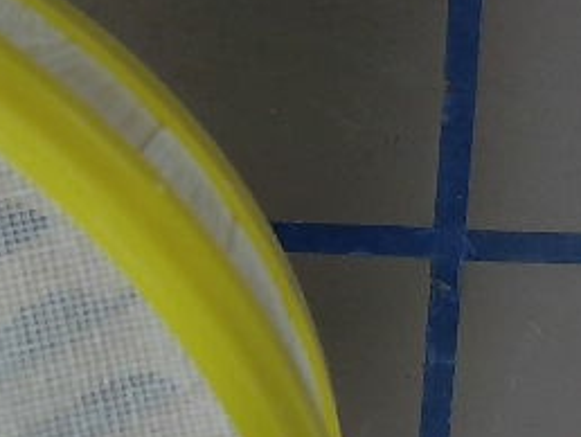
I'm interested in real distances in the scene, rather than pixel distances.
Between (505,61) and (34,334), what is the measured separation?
20.6cm

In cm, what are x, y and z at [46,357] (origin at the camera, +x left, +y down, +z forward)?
(3.6, 2.0, 15.2)

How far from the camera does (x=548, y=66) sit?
31.9 centimetres

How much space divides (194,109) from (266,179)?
3.1 cm

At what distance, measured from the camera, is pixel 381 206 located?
32.9cm

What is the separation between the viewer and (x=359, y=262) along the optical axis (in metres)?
0.33

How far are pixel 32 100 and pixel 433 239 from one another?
0.758ft

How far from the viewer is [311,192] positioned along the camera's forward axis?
32.7 cm

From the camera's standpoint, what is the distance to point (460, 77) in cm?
32.0

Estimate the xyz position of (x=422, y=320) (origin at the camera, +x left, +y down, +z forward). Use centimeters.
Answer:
(-4.2, 3.3, 33.7)

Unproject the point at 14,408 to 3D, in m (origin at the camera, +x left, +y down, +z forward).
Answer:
(0.041, 0.028, 0.154)

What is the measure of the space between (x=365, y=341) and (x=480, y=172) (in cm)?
6.5

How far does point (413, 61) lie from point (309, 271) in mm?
72

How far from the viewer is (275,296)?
14.0cm

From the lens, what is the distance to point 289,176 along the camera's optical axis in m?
0.33

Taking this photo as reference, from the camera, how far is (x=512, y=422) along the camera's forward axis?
13.58 inches

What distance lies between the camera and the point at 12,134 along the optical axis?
111 mm
